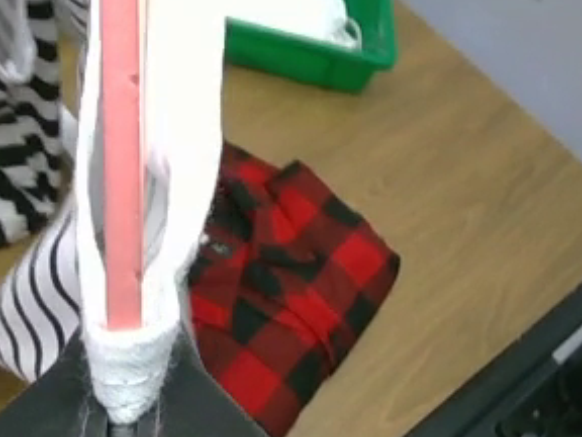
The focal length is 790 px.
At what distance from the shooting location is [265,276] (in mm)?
664

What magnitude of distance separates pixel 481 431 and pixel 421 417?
55 mm

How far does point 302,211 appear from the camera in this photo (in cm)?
71.8

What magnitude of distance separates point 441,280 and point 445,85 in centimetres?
27.8

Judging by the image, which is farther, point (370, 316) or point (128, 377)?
point (370, 316)

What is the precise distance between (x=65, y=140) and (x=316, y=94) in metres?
0.30

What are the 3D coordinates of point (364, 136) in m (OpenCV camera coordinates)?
(0.075, -0.086, 0.853)

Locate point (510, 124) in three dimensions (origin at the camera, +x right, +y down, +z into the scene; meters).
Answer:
(0.245, -0.107, 0.943)

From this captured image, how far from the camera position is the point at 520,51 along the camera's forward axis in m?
0.98

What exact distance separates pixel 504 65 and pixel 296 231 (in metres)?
0.43

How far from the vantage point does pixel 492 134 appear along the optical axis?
3.028ft

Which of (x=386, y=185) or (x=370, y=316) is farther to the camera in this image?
(x=386, y=185)

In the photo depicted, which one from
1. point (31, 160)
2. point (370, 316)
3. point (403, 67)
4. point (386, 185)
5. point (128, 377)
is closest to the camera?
point (128, 377)

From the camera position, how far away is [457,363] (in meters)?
0.72

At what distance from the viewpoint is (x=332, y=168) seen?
31.83 inches

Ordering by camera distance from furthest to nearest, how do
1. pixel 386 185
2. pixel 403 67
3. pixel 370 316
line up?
1. pixel 403 67
2. pixel 386 185
3. pixel 370 316

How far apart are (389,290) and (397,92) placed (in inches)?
11.15

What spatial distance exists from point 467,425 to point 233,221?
0.856ft

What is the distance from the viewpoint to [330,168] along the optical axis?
2.649 feet

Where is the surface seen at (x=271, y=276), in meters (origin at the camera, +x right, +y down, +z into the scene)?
(-0.018, 0.048, 0.666)

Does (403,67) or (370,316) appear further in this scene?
(403,67)

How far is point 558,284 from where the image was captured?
0.82 metres

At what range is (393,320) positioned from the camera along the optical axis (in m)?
0.72
